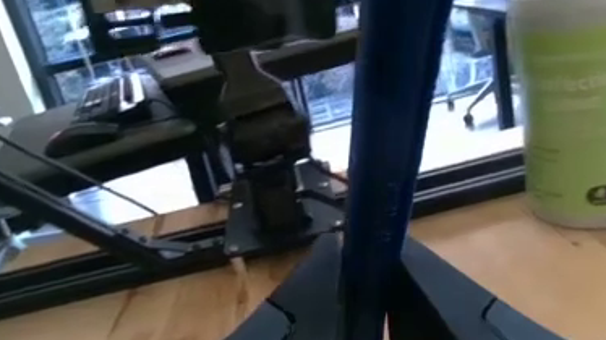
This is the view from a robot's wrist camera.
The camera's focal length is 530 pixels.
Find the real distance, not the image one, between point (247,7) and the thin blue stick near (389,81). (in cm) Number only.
19.2

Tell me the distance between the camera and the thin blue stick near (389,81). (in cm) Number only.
6.6

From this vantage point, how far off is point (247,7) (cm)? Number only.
24.4

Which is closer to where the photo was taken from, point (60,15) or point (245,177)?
point (245,177)

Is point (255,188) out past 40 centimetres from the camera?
yes

